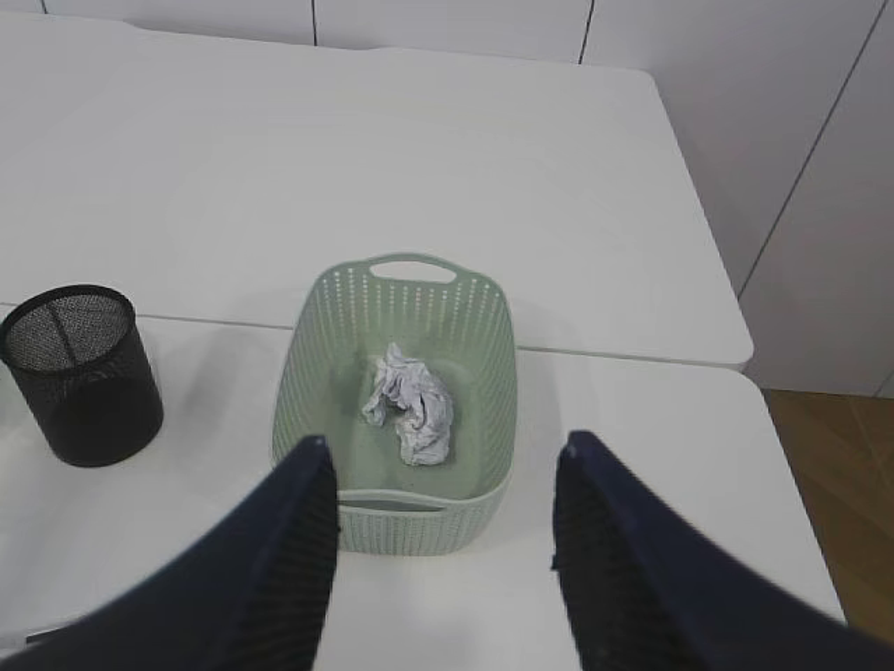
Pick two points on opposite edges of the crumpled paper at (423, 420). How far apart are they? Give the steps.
Real size: about 7.9 cm
Edges: (377, 371), (450, 450)
Apparent size = sqrt((450 - 377)^2 + (450 - 371)^2) = 108 px
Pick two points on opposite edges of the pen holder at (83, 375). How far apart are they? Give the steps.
Real size: about 12.8 cm
Edges: (52, 291), (110, 465)
Apparent size = sqrt((110 - 52)^2 + (465 - 291)^2) = 183 px
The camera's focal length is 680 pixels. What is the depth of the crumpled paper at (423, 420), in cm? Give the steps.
Distance from the camera = focal length * real size / apparent size = 680 * 7.9 / 108 = 49.7 cm
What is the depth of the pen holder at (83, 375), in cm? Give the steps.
Distance from the camera = focal length * real size / apparent size = 680 * 12.8 / 183 = 47.6 cm
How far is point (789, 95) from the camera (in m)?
1.054
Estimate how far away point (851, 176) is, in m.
1.141
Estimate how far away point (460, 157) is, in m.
0.833
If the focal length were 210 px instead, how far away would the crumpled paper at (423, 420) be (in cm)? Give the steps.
Distance from the camera = focal length * real size / apparent size = 210 * 7.9 / 108 = 15.4 cm
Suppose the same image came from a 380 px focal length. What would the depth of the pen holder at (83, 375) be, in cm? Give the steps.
Distance from the camera = focal length * real size / apparent size = 380 * 12.8 / 183 = 26.6 cm
